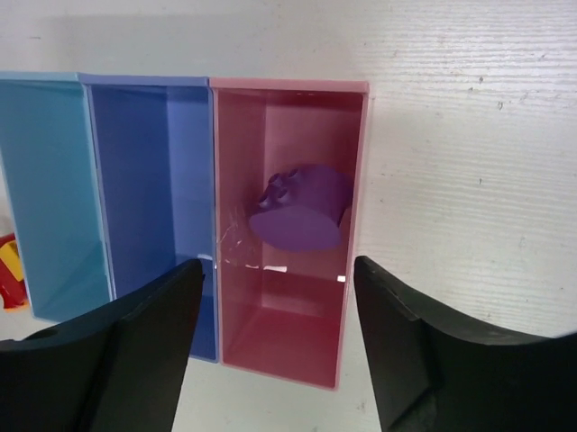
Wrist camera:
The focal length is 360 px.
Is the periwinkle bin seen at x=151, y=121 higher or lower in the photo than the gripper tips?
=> Higher
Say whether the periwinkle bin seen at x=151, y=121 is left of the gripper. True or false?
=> True
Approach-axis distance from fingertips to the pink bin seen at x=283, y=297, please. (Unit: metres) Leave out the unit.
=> 0.05
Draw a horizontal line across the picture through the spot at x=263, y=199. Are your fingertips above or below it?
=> Below
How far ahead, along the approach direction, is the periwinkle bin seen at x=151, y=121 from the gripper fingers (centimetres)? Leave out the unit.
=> 12
